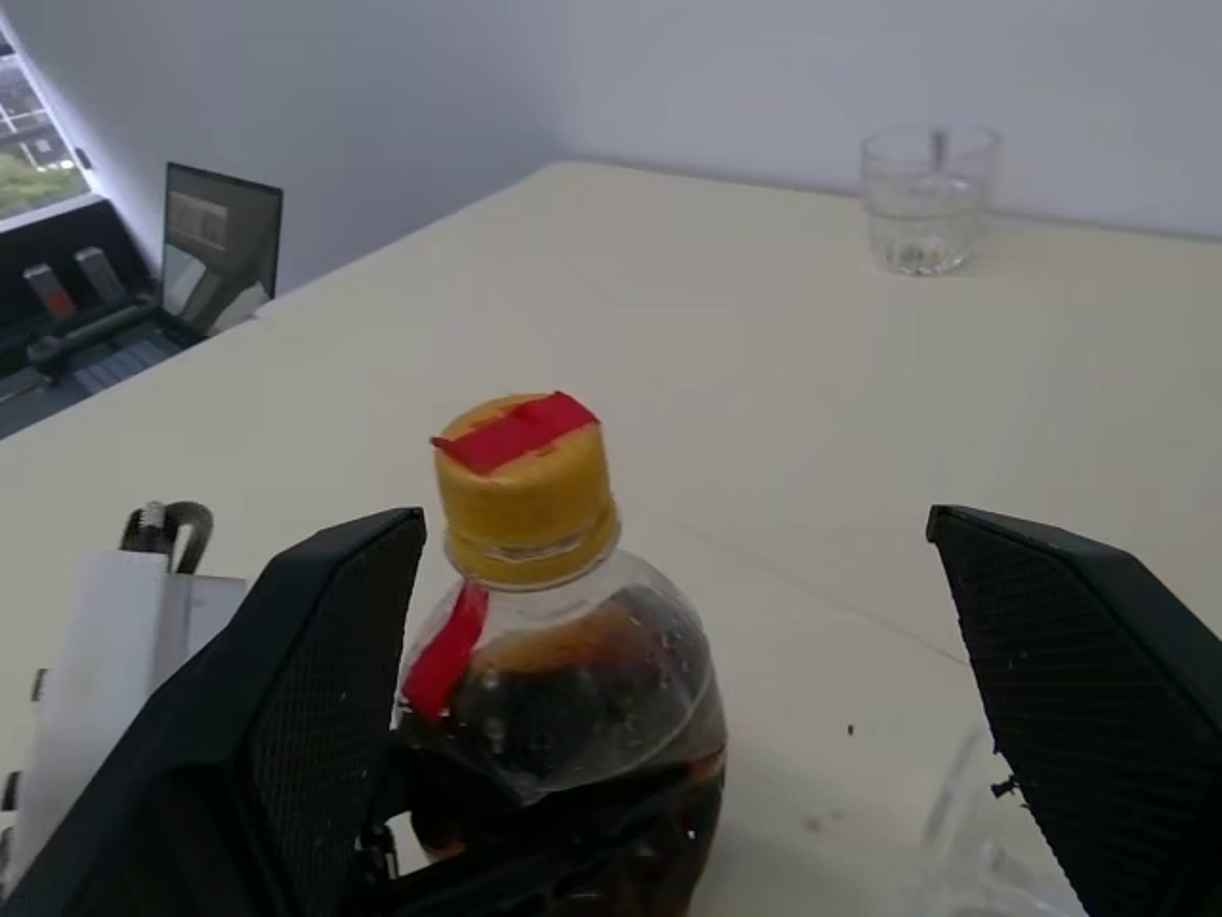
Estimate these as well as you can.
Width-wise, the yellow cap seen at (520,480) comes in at 2.7 centimetres.
